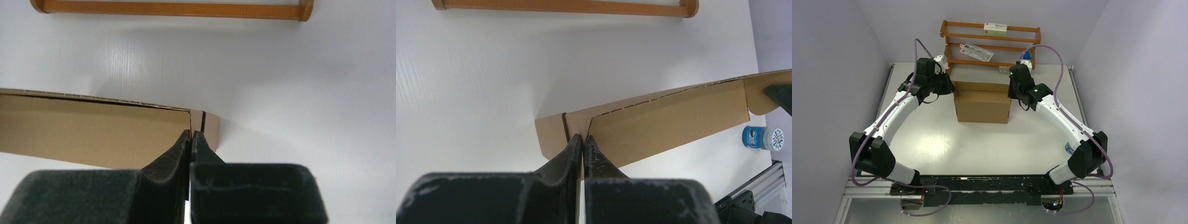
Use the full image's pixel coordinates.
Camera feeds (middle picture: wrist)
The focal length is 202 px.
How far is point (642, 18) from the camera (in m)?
0.42
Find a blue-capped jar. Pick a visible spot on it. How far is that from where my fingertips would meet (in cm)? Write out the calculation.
Where the fingertips would meet: at (584, 136), depth ~ 14.9 cm
Blue-capped jar: at (763, 138), depth ~ 53.6 cm
Forward = object depth - fingertip depth = 53.6 - 14.9 = 38.7 cm
Right of the fingertips ~ 46.2 cm
Down from the fingertips ~ 4.9 cm
Distance = sqrt(forward**2 + right**2 + down**2) = sqrt(38.7**2 + 46.2**2 + 4.9**2) = 60.5 cm
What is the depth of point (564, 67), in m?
0.35
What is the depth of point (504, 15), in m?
0.31
